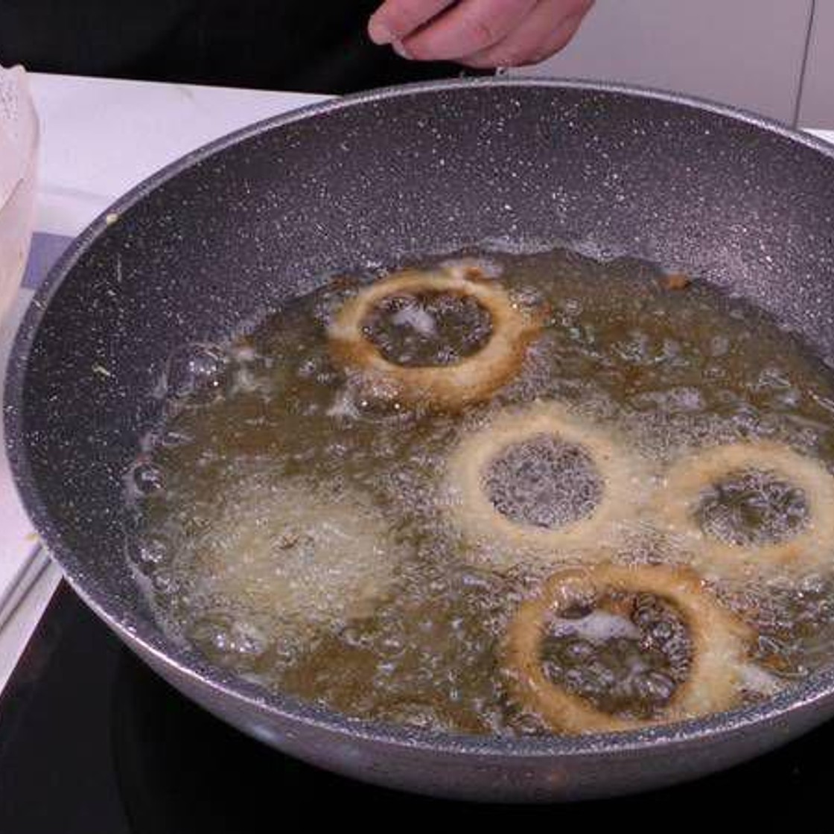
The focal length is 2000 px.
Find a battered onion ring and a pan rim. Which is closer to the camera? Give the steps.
Battered onion ring: pixel (657, 582), depth ~ 60.8 cm
Pan rim: pixel (555, 745), depth ~ 49.4 cm
Compare the depths: 49.4 < 60.8
Answer: pan rim
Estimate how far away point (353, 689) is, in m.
0.582
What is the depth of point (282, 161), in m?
0.720
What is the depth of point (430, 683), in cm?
58.5
